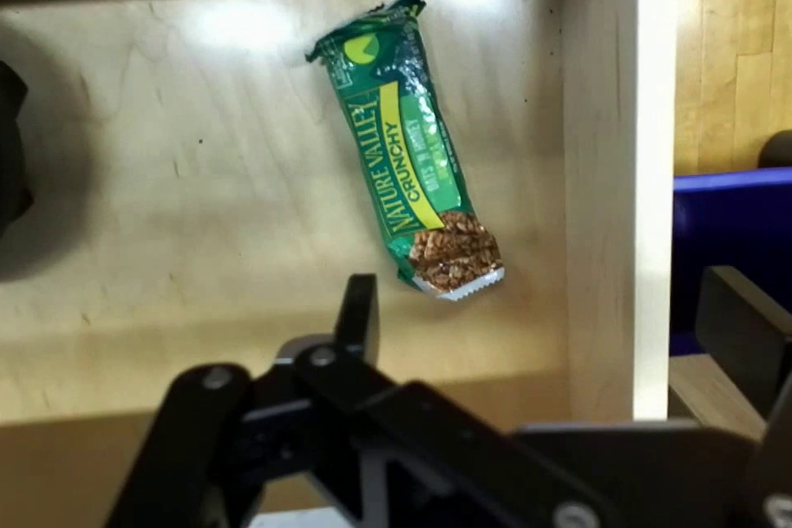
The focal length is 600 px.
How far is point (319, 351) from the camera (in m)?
0.12
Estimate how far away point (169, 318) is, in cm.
29.6
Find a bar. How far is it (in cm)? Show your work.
Location: (410, 156)
Edge pixels: (359, 15), (475, 292)
Size in pixels = sqrt((475 - 359)^2 + (292 - 15)^2) = 300 px
Physical size ≈ 13.5 cm
Depth = focal length * physical size / size in pixels = 600 * 13.5 / 300 = 27.0 cm
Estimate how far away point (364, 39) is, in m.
0.24
